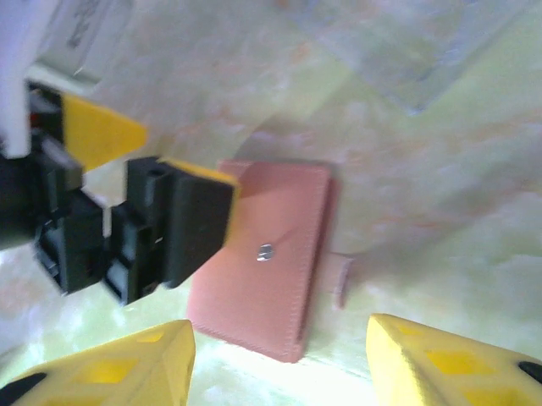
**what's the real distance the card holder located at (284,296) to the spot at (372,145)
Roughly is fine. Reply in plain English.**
Just about 96 mm.

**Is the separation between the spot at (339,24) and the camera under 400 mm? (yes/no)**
Yes

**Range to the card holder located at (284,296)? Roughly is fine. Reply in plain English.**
Approximately 180 mm.

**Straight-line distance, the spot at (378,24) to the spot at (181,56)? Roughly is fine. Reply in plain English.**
Roughly 146 mm.

